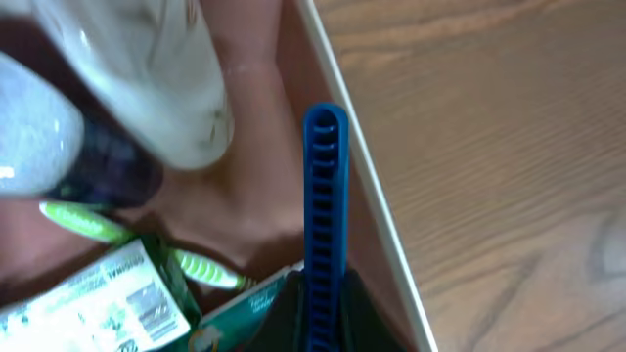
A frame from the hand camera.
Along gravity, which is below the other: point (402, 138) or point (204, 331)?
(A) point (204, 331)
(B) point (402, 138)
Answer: (B) point (402, 138)
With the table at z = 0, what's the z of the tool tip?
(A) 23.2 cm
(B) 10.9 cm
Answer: (B) 10.9 cm
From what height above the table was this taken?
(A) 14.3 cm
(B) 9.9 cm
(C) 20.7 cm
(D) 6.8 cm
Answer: (C) 20.7 cm
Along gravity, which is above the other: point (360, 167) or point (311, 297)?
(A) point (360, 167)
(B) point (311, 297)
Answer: (B) point (311, 297)
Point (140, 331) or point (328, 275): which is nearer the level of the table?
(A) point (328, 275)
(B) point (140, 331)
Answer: (B) point (140, 331)
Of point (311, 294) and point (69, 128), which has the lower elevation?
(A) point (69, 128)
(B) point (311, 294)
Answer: (A) point (69, 128)
